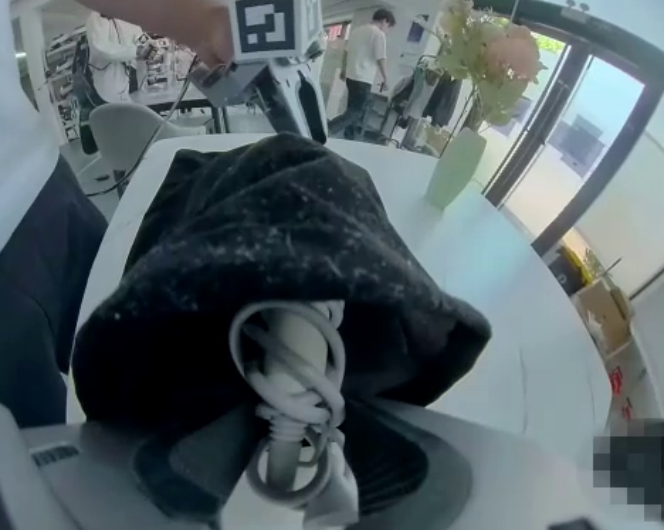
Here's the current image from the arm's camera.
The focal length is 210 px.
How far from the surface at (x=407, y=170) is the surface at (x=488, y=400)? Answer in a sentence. The direct distance between the surface at (x=488, y=400) and the surface at (x=407, y=170) works out to 410 mm.
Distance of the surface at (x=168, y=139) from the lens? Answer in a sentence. The z-distance from the camera to the surface at (x=168, y=139) is 291 mm.
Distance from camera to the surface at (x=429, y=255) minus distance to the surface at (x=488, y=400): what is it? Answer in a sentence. The range offset of the surface at (x=429, y=255) beyond the surface at (x=488, y=400) is 100 mm.
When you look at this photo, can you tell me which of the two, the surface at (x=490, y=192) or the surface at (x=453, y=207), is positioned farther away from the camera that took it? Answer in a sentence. When the surface at (x=490, y=192) and the surface at (x=453, y=207) are compared by camera distance, the farther is the surface at (x=490, y=192).
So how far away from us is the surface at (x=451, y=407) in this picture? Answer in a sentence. The depth of the surface at (x=451, y=407) is 132 mm.
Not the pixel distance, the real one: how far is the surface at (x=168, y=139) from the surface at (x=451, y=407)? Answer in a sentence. The surface at (x=451, y=407) lies at a distance from the surface at (x=168, y=139) of about 527 mm.
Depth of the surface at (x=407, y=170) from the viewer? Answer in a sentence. The camera sees the surface at (x=407, y=170) at a depth of 420 mm.
